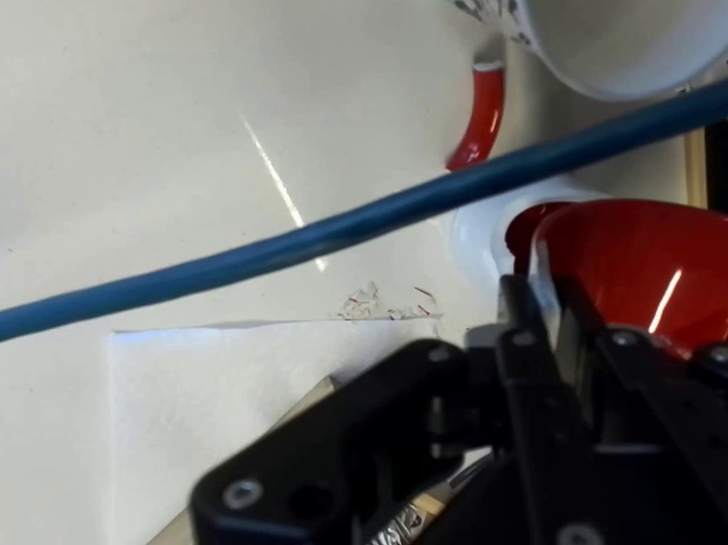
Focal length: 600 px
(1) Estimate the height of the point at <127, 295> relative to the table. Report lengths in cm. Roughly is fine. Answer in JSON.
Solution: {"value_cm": 10}
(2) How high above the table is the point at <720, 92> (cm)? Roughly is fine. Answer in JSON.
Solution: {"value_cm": 15}
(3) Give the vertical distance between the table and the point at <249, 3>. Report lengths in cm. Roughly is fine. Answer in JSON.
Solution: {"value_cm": 0}
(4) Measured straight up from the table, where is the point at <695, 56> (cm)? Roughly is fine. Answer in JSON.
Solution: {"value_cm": 11}
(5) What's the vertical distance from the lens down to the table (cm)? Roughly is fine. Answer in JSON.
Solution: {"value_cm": 24}
